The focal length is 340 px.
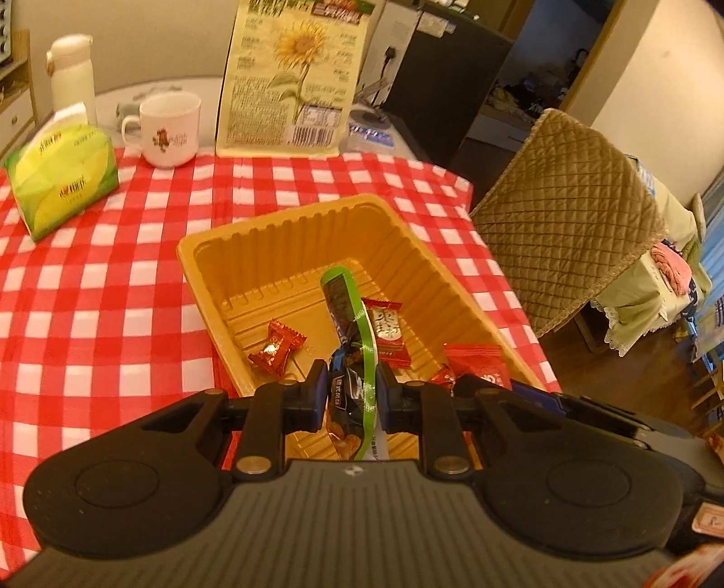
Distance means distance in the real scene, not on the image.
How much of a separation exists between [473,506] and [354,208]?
0.31 meters

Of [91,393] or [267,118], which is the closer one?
[91,393]

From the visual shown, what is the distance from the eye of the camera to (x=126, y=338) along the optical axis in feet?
0.80

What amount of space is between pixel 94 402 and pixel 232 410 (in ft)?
0.69

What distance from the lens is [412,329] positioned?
1.113ft

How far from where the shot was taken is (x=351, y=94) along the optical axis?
0.45 metres

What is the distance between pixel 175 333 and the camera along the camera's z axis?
0.26m

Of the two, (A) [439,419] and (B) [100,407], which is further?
(B) [100,407]

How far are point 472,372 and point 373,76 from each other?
3.095 feet

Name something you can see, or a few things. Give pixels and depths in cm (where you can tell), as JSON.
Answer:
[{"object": "red packet", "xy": [480, 367], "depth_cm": 19.1}, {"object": "orange plastic tray", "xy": [290, 235], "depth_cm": 30.4}, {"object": "green tissue box", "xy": [61, 179]}, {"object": "tall sunflower-seed bag", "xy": [294, 77], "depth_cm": 40.1}, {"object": "white flask", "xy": [73, 77]}, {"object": "quilted chair", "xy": [570, 213], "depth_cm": 67.2}]

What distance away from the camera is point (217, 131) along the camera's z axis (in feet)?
1.34

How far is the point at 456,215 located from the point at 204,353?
40.9cm

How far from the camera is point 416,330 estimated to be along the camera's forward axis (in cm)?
33.7

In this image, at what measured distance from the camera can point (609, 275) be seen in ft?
1.93

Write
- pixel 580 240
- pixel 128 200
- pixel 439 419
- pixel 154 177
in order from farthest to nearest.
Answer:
pixel 580 240, pixel 154 177, pixel 128 200, pixel 439 419

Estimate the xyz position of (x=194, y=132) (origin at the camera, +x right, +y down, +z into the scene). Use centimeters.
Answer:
(-20.6, -20.0, 37.0)

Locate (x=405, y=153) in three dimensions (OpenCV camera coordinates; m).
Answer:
(0.096, -0.243, 0.579)

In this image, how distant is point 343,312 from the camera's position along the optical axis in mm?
152
